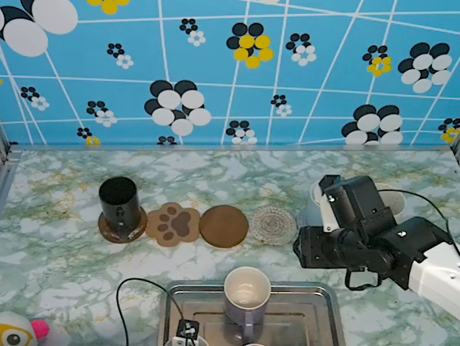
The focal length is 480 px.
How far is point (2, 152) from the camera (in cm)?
125.0
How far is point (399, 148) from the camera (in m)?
1.249
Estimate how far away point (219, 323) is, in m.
0.966
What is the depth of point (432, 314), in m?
0.942
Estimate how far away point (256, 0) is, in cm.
96.9
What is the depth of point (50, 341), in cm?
91.1
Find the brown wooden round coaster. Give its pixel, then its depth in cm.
(223, 225), 107.9 cm
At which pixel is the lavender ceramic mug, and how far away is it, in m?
(248, 289), 0.927 m
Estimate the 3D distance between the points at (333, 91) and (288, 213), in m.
0.312
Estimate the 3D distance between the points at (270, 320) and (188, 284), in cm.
17.8
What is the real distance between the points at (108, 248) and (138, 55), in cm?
43.1
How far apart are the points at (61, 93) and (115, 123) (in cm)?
15.1
